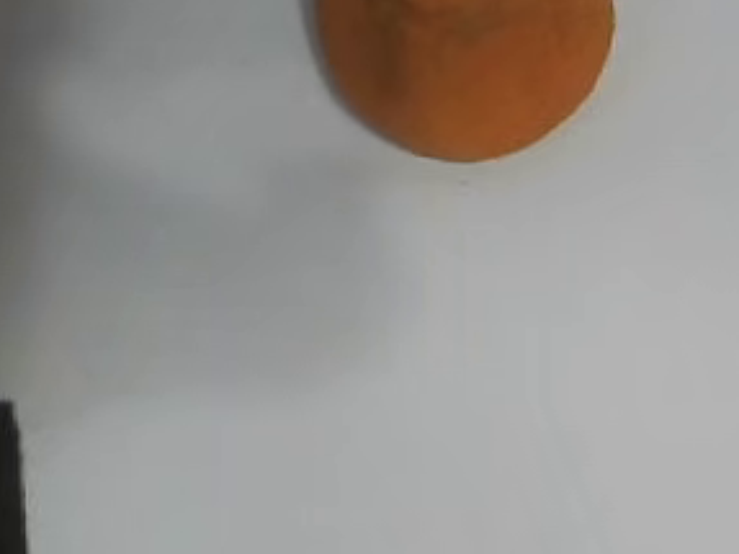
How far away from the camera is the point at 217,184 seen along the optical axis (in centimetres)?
36.3

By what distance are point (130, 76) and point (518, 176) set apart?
0.110m

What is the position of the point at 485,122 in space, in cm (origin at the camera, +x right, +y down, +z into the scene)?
(3.0, -4.0, 34.1)

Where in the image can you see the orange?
[464,9]

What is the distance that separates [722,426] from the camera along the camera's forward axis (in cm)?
34.5

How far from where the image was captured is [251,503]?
1.183ft

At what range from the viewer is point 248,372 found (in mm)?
361

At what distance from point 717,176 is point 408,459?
0.366 ft

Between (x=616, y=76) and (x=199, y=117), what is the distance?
0.114 metres

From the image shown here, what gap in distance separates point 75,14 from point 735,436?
21.1 centimetres

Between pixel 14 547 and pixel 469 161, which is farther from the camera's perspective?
pixel 469 161

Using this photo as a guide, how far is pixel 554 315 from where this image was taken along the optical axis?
13.83 inches

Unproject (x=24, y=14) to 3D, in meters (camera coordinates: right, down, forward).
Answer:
(-0.094, -0.072, 0.370)

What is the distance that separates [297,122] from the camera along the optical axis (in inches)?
14.22

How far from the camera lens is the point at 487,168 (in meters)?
0.356

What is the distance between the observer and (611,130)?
0.351 metres
